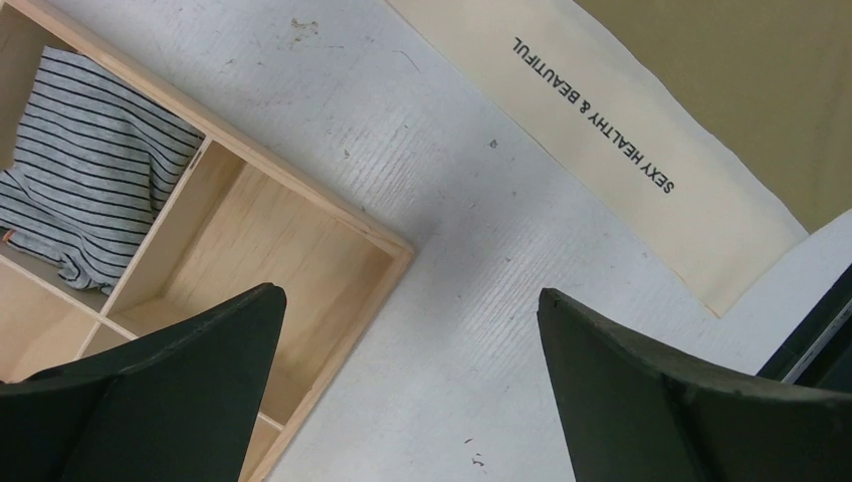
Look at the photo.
If you pull the fabric seen at 104,148 toward the centre of the photo, on which side of it are you, left or right?
=> Right.
In a list sorted by increasing x-coordinate, would an object exactly at the image centre come after or before the wooden tray seen at 252,226?
=> After.
Cutting the print down the middle and keeping only the left piece, would you still have most of the wooden tray seen at 252,226?
=> Yes.
